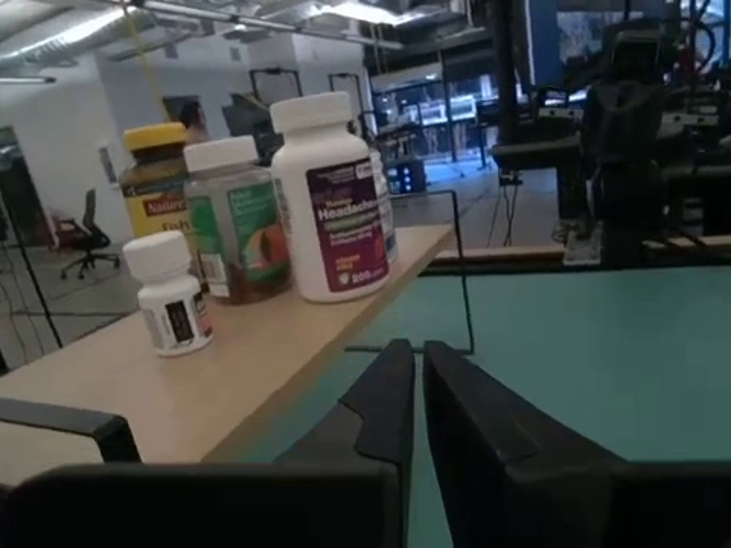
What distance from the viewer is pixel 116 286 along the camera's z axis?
4333 millimetres

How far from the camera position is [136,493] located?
0.035 meters

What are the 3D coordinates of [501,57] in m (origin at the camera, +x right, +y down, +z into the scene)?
(0.324, -0.515, 1.165)

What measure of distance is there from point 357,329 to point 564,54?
1129 mm

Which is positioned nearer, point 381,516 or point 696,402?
point 381,516

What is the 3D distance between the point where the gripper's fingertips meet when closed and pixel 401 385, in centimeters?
2.9

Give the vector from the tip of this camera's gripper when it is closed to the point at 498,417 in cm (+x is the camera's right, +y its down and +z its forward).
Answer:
(0.7, 0.0, -4.0)

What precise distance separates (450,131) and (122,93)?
334.9 centimetres

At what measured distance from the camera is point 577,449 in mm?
60

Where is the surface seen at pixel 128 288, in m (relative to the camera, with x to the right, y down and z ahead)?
(-2.011, 0.123, 4.205)

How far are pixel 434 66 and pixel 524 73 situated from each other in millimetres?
3925

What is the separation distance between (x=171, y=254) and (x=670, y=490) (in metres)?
0.271

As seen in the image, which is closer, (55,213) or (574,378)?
(574,378)

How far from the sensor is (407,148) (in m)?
4.867

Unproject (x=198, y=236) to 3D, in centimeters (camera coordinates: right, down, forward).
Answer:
(-11.8, -2.6, 35.2)

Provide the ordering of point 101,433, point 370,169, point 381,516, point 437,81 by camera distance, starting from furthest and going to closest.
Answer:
point 437,81 > point 370,169 > point 101,433 > point 381,516

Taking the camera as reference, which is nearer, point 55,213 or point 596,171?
point 596,171

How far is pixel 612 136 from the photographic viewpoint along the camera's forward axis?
0.479m

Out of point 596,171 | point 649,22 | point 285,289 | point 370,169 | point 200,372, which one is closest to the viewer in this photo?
point 200,372

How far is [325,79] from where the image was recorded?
5.184 m

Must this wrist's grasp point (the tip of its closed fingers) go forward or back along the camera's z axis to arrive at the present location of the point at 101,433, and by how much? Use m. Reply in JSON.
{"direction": "forward", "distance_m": 0.042}

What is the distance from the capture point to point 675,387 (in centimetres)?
41.0

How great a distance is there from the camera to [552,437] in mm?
63

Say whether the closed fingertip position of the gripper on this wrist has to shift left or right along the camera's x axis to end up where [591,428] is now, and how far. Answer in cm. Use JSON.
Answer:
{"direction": "right", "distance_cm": 16.6}

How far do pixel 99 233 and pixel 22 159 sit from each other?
1027 millimetres

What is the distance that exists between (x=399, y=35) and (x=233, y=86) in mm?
1782

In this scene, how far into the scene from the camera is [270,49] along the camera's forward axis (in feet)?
16.838
